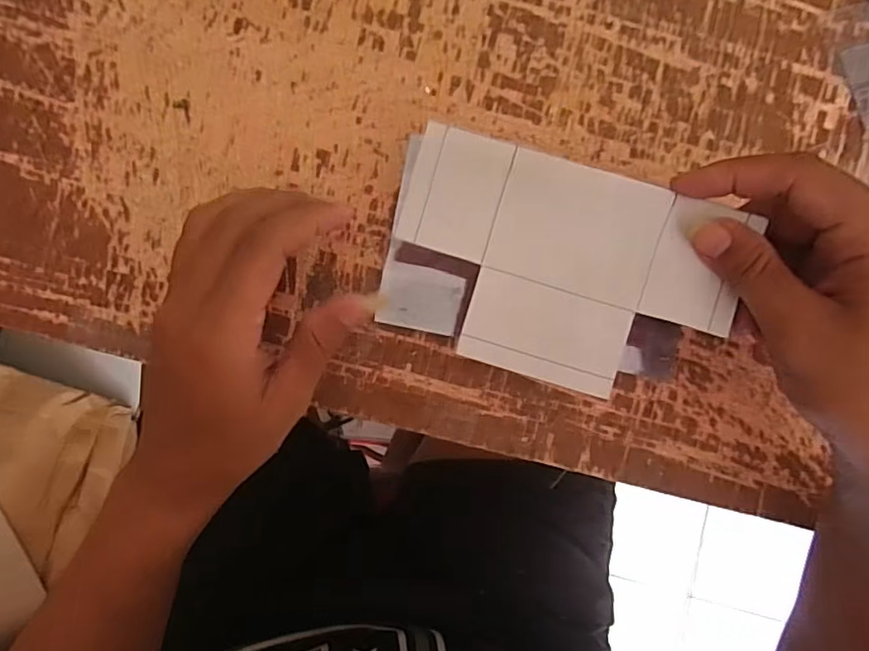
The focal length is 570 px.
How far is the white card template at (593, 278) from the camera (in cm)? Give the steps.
Edges: (392, 224), (733, 323)
Physical size ≈ 17.5 cm
Size in pixels = √((733 − 392)² + (323 − 224)²) = 355 px
Depth = focal length × physical size ÷ size in pixels = 570 × 17.5 ÷ 355 = 28.1 cm
